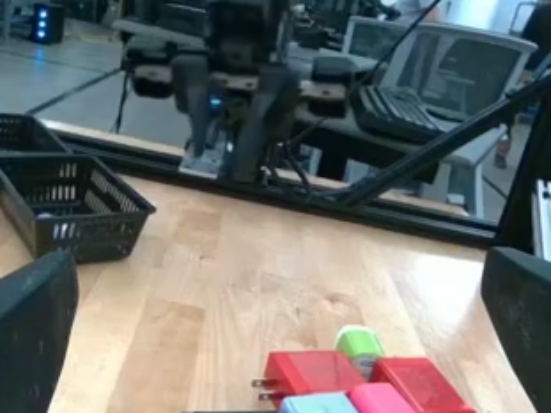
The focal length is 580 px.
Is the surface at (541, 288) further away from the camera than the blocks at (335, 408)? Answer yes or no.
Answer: No
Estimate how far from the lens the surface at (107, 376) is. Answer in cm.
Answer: Approximately 37.3 cm
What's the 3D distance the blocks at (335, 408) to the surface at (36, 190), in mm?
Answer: Approximately 393 mm
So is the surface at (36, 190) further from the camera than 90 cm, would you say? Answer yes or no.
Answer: No
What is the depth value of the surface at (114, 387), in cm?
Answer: Approximately 36.7 cm
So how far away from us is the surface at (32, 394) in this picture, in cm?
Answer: Approximately 8.7 cm
